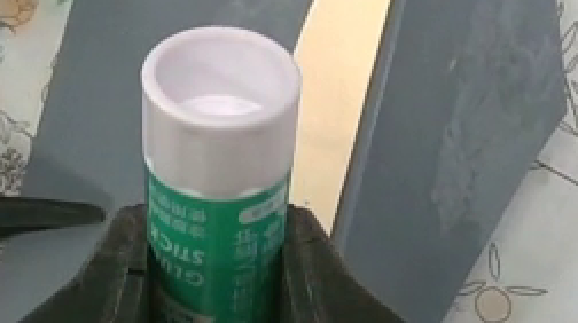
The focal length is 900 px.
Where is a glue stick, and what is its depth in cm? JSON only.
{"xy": [221, 85], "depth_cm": 11.1}
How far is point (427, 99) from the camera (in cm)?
24.6
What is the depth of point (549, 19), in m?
0.24
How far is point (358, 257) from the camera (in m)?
0.25
